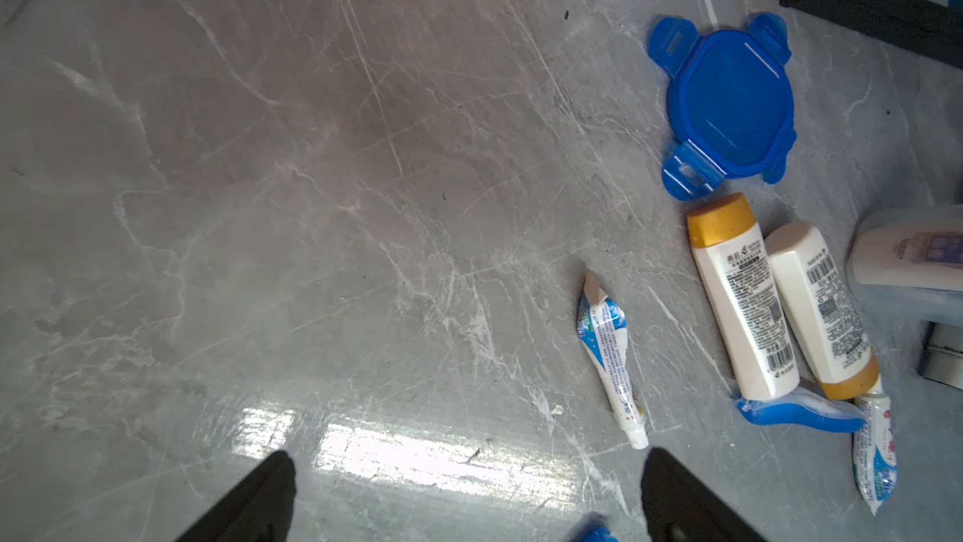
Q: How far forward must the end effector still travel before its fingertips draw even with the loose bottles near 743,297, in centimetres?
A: 12.8 centimetres
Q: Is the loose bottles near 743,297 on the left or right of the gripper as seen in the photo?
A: Right
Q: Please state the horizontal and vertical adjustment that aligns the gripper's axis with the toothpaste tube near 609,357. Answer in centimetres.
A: 7.8 centimetres right, 5.6 centimetres down
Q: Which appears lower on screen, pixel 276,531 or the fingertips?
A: Pixel 276,531
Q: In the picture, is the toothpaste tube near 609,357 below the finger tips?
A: No
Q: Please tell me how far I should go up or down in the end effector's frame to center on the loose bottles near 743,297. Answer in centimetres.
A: 3.5 centimetres down
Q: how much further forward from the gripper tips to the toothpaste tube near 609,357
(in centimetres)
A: 10.4 centimetres
